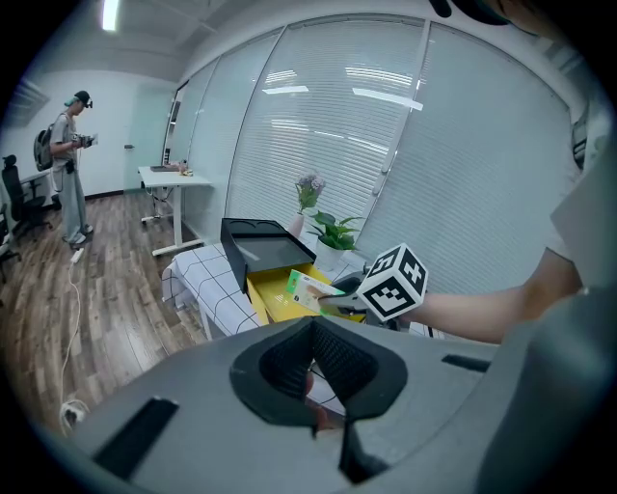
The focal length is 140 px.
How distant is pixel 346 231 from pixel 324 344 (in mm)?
409

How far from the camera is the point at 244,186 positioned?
3.323 ft

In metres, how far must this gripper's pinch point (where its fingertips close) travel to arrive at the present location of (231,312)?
0.232

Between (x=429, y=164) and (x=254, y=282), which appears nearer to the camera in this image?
(x=254, y=282)

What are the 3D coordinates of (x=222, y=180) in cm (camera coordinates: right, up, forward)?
(-78.1, 58.1, 111.5)

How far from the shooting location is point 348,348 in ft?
0.226

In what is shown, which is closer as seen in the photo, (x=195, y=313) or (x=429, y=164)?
(x=429, y=164)

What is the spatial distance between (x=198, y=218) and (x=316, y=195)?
1.658 metres

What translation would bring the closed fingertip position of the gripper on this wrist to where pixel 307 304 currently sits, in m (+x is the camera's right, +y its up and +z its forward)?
(-0.015, -0.077, 0.203)

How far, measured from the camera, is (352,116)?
0.576 m

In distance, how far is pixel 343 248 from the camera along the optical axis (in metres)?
0.464

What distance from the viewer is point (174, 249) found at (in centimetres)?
122.1

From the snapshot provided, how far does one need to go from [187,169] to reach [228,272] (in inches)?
64.76

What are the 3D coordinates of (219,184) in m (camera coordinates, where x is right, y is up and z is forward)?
(-0.831, 0.563, 1.148)

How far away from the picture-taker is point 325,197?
75.6 centimetres

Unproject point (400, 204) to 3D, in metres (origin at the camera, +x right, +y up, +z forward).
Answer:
(0.420, 0.197, 0.601)

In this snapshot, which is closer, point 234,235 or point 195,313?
point 234,235

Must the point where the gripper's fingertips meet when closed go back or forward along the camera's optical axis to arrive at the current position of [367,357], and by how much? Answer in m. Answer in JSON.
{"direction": "back", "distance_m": 0.052}

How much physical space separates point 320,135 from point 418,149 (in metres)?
0.498

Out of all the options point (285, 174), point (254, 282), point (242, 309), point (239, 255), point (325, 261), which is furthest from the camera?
point (285, 174)

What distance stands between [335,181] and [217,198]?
112.5 centimetres

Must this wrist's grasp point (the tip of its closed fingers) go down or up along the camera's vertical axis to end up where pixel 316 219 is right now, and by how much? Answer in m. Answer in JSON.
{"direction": "up", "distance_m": 0.134}

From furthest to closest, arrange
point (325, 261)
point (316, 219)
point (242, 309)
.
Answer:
point (325, 261) > point (316, 219) > point (242, 309)

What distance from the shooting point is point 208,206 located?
1311 millimetres

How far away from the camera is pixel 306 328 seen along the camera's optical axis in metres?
0.094

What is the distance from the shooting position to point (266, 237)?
1.446 feet

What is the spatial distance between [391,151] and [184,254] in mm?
878
